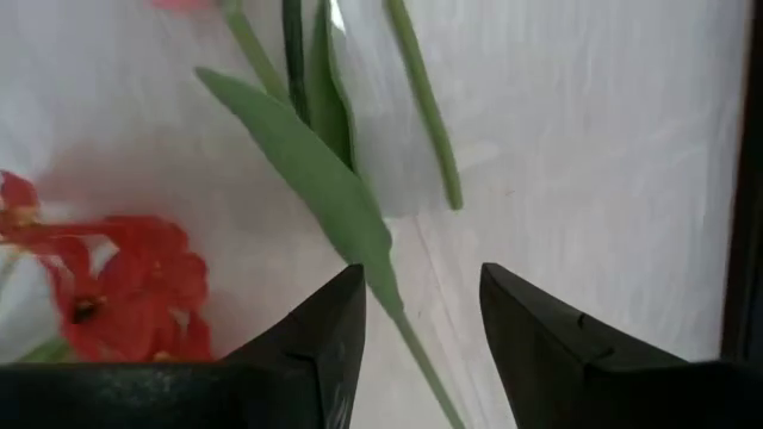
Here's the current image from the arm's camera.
how to center the jaws on the thin green stem at <401, 319>? left or right, up or down, how much
Give it in m. Count right and down as positive.
[-0.005, 0.036]

Going 0.02 meters along the direction the fingers point: short of the thin green stem at <401, 319> still?
yep

